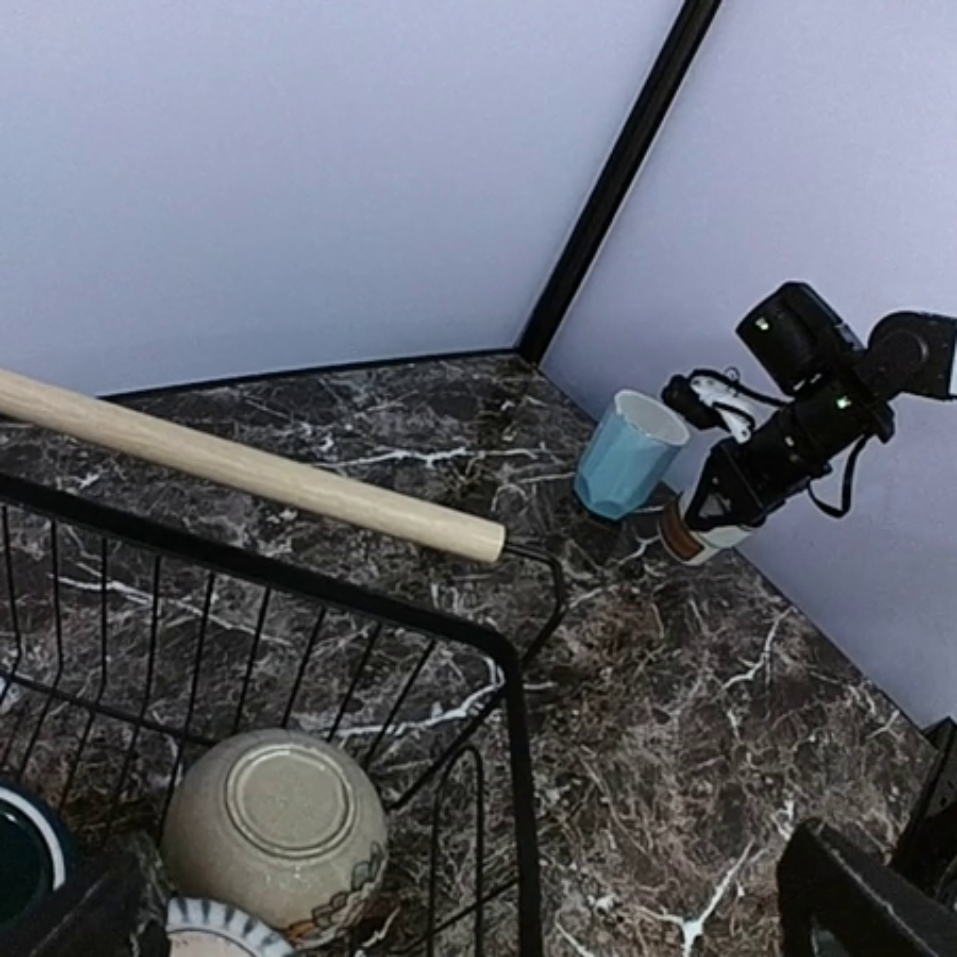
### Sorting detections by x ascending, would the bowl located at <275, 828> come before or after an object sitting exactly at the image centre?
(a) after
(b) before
(b) before

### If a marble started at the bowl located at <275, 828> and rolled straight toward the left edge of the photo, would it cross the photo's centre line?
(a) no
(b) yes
(a) no

